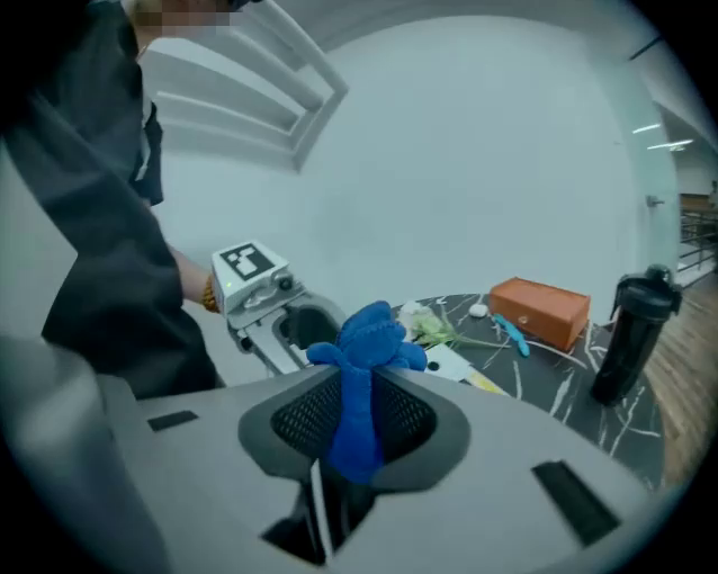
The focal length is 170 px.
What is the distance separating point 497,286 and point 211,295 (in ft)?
2.215

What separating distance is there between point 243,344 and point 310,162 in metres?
1.115

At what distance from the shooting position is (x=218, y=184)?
24.67 inches

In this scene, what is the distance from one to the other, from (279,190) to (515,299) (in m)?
1.190

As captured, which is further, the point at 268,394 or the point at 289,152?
the point at 289,152

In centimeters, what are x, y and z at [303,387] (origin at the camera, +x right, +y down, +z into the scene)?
(-2.6, 4.7, 7.0)

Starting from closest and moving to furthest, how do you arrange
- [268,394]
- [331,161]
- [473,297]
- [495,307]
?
[268,394]
[495,307]
[473,297]
[331,161]

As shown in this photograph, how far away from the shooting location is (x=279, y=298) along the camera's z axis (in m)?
0.189

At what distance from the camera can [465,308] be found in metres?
0.509

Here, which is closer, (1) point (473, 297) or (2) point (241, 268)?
(2) point (241, 268)

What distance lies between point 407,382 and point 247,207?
1.030 meters

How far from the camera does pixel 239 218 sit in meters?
0.735

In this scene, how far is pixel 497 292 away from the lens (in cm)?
40.1

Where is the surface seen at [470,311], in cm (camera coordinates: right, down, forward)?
(34.0, 7.5, 46.0)

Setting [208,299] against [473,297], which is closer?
[208,299]

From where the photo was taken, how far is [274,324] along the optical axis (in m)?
0.163

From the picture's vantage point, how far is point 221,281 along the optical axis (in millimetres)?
143

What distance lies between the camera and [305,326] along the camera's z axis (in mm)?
202

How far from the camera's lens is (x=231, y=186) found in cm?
67.5

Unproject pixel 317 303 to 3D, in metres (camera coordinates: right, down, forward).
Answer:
(-0.051, 0.020, 0.207)

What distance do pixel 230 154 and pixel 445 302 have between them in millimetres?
1261

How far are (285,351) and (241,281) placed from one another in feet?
0.281

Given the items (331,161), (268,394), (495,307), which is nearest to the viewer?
(268,394)
